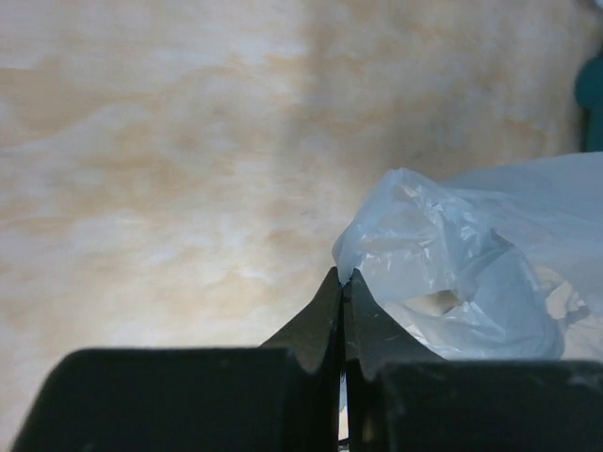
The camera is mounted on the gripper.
- Which one is deeper in the image, pixel column 602, row 59 or pixel column 13, row 231?
- pixel column 602, row 59
- Which one is deeper in the image, pixel column 106, row 111 or pixel column 513, row 87?
- pixel column 513, row 87
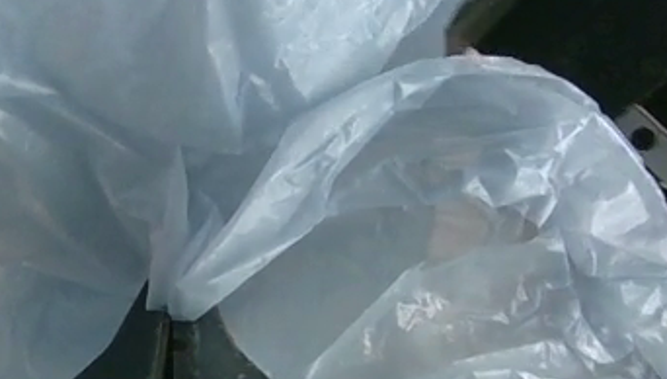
- Which one is deeper in the image, pixel column 57, row 14 or pixel column 589, row 260?
- pixel column 589, row 260
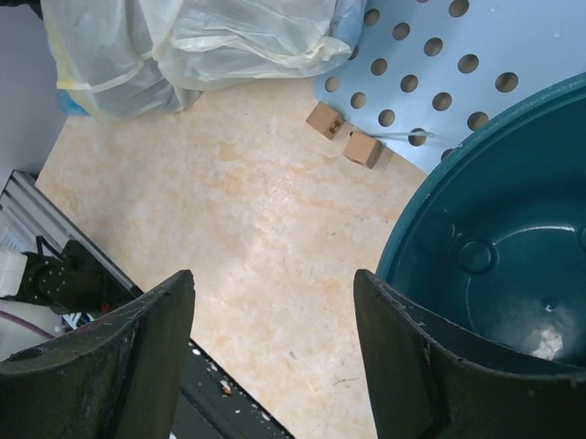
- Which one is deeper in the image, pixel column 113, row 124 or pixel column 581, row 288?
- pixel column 113, row 124
